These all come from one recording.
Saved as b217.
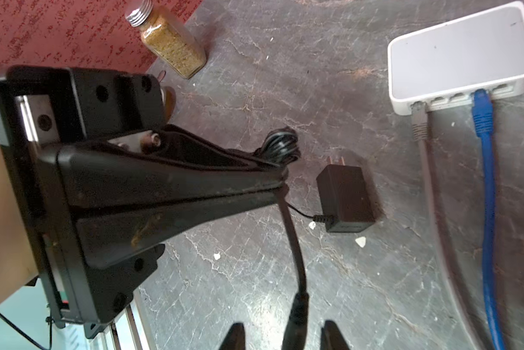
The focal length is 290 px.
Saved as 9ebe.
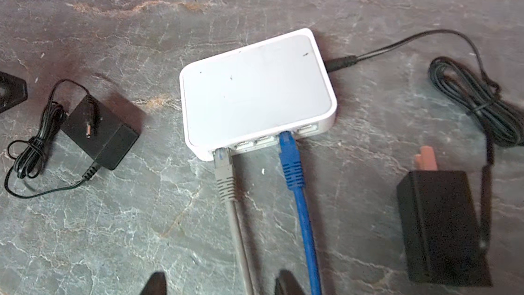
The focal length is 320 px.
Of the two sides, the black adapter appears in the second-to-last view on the right.
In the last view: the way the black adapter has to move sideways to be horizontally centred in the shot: right.
